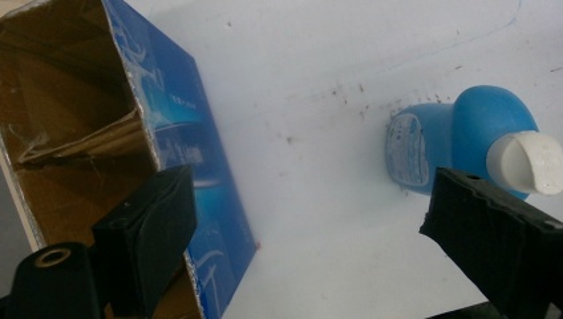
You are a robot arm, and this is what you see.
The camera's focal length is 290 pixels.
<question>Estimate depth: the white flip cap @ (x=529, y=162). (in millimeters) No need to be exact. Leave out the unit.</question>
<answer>143</answer>
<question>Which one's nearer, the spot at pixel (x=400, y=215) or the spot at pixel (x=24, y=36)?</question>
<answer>spot at pixel (x=24, y=36)</answer>
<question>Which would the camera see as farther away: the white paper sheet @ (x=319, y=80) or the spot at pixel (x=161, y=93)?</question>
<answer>white paper sheet @ (x=319, y=80)</answer>
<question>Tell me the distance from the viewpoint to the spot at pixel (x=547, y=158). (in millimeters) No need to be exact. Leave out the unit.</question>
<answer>142</answer>
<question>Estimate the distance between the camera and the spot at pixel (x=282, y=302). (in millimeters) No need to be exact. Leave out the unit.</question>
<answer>354</answer>
